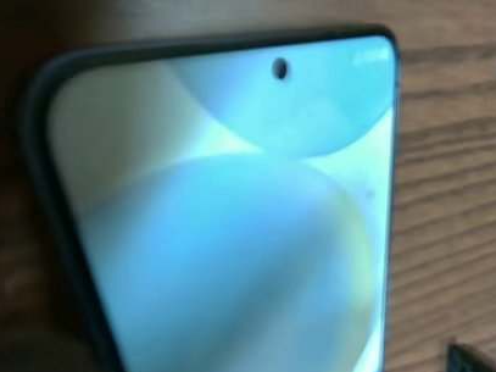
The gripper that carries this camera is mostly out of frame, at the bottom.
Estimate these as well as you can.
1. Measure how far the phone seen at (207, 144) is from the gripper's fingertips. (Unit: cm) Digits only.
5.7
